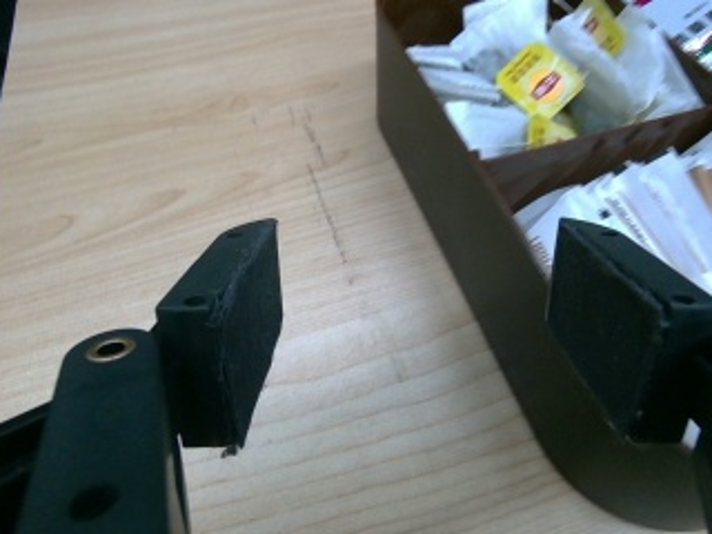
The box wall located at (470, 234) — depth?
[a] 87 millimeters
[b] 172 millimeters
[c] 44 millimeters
b
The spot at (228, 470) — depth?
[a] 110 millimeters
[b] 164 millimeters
b
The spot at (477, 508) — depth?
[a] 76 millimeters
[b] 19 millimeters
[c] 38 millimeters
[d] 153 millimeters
d
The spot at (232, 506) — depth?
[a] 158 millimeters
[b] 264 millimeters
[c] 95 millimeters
a
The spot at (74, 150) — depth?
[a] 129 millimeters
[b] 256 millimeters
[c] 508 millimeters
b
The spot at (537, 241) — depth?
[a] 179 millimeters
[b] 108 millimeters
a
